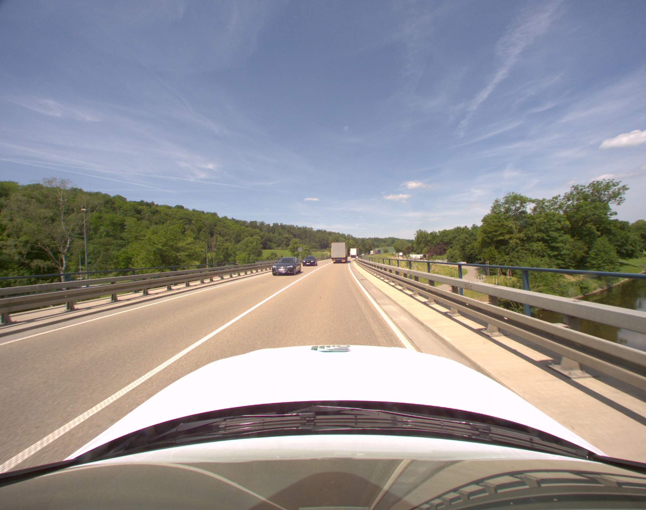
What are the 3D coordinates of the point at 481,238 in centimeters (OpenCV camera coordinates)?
(3899, -373, 6136)

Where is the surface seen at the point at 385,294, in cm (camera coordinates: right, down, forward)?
(219, 152, 905)

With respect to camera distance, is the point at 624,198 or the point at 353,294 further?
the point at 624,198

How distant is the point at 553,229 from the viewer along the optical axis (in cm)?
5566

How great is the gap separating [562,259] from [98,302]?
262 feet

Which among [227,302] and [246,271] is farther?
[246,271]

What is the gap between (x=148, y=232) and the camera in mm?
33637

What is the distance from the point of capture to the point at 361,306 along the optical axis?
726 centimetres

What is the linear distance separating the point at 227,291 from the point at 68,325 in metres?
5.45

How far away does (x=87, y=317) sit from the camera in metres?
6.29

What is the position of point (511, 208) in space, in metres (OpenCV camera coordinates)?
(48.18, -11.57, 63.31)

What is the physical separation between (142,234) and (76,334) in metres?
35.0

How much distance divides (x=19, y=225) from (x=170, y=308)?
39.1m

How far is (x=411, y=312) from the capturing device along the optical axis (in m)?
6.00

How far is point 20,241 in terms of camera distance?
31157 mm

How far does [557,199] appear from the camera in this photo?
66.7m

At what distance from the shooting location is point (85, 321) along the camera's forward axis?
586 cm

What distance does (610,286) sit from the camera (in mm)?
56663

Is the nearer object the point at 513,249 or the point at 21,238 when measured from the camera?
the point at 21,238

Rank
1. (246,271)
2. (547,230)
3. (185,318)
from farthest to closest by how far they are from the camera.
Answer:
(547,230)
(246,271)
(185,318)

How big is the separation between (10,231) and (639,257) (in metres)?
149

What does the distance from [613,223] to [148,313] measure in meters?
117

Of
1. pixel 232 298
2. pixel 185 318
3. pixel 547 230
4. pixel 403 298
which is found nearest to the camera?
pixel 185 318
